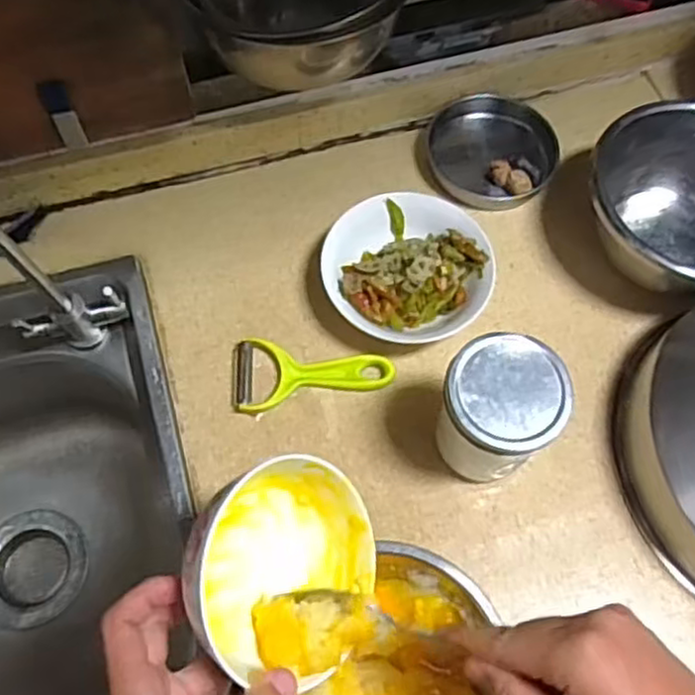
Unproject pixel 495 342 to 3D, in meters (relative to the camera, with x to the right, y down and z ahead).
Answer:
(0.105, -0.004, 0.505)

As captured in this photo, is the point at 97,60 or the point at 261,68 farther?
the point at 261,68

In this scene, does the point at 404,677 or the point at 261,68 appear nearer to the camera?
the point at 404,677

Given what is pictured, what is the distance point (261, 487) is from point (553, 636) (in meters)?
0.185

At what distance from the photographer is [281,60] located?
0.603m

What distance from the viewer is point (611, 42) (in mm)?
747

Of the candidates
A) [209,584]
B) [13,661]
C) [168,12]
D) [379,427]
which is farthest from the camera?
[13,661]

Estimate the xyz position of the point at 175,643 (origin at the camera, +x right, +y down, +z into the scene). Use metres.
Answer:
(-0.100, 0.172, 0.418)

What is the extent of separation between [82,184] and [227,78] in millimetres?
175

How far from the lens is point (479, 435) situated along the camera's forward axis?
1.585 ft

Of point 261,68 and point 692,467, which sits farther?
point 261,68

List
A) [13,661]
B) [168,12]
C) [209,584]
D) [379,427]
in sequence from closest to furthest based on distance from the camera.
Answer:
[209,584] < [168,12] < [379,427] < [13,661]

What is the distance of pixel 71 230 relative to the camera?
2.263 feet

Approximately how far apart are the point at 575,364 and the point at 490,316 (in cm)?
8.8

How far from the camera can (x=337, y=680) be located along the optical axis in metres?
0.482

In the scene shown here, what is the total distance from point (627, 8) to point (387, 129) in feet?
0.874

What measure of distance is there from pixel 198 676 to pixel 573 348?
1.371ft

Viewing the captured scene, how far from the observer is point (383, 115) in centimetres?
71.7

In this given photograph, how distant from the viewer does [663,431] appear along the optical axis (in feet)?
1.787

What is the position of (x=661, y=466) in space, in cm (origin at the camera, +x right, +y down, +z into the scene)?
(23.9, 9.1, 54.2)

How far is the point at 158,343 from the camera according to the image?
0.634 m

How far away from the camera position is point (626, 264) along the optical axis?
680mm

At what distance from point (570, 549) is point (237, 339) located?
33.3 cm
